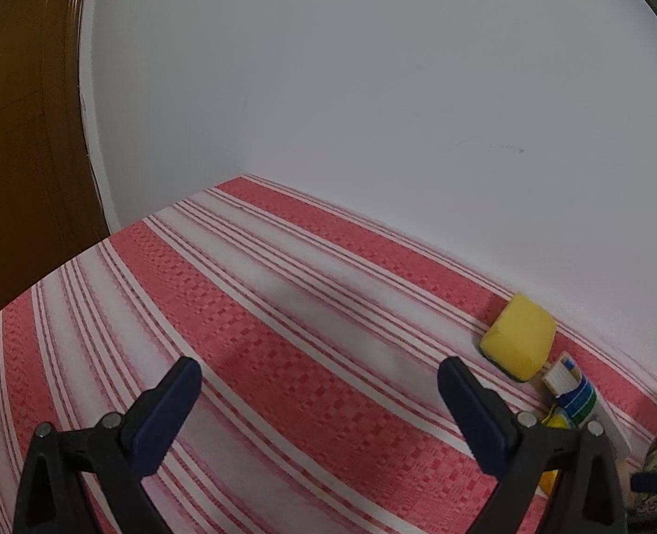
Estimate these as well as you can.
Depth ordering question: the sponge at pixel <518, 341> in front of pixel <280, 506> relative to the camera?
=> Nope.
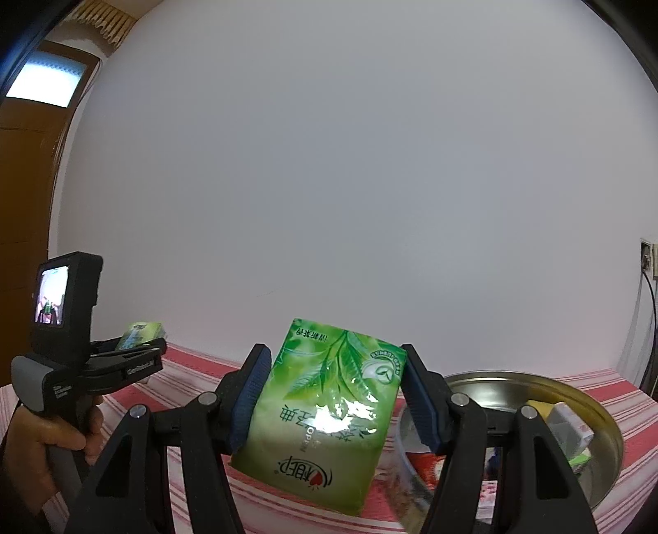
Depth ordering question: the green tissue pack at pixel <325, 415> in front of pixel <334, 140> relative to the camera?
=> Yep.
